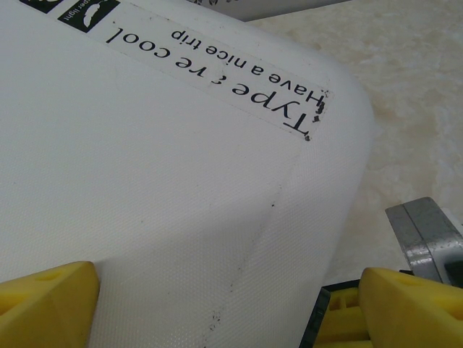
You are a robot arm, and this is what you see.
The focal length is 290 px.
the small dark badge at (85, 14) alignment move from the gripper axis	Left by 7.4 cm / up by 8.3 cm.
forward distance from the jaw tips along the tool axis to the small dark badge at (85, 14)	9.7 cm.
